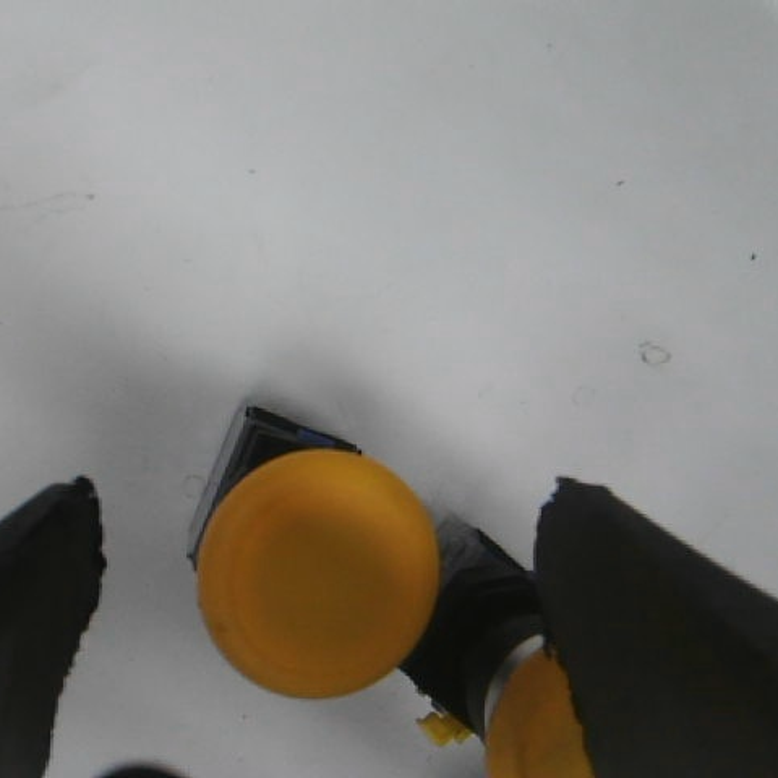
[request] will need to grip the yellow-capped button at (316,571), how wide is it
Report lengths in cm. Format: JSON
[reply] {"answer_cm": 3.8}
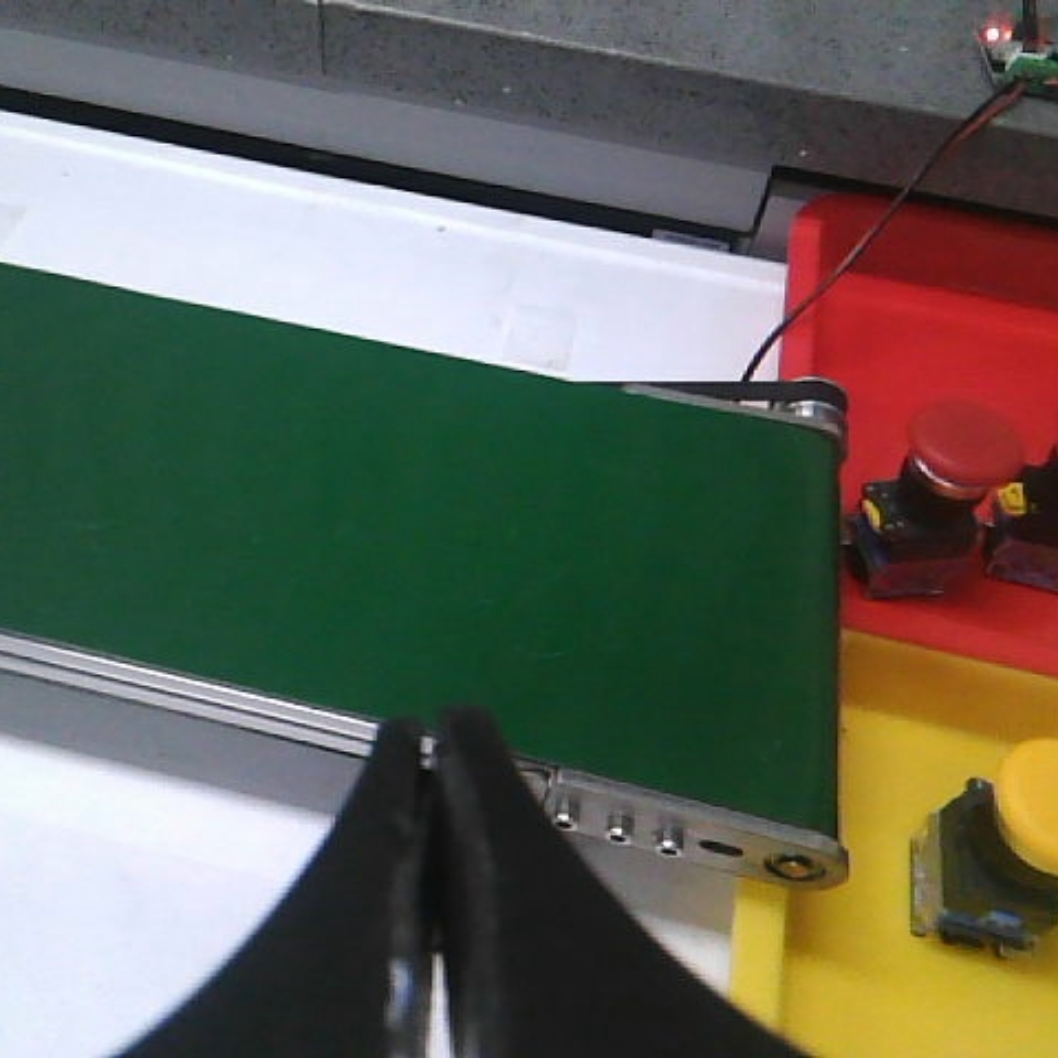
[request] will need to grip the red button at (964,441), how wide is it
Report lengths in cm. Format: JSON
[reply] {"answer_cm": 3.6}
